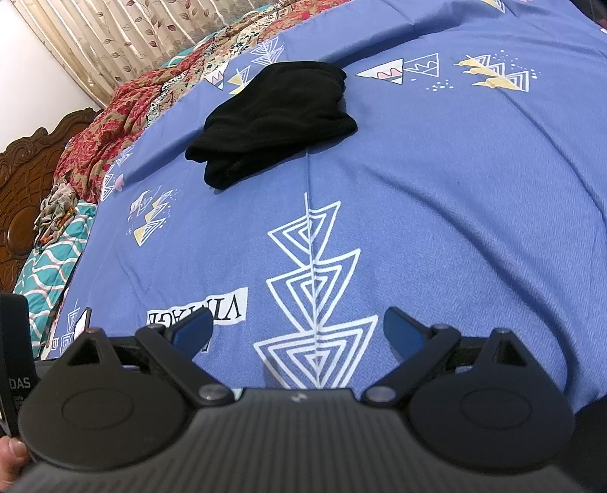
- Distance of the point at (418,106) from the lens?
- about 26.2 centimeters
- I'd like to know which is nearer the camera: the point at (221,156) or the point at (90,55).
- the point at (221,156)
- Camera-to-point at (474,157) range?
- about 19.2 centimeters
